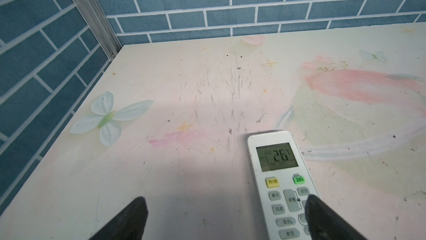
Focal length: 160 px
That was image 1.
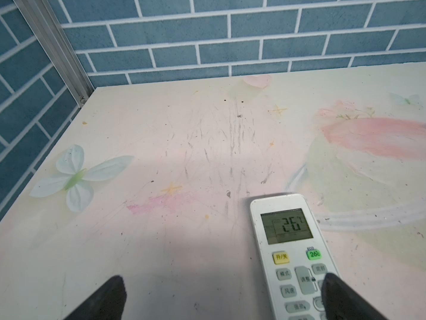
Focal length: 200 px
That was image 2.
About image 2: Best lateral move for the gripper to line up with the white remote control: right.
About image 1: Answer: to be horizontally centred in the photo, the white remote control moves left.
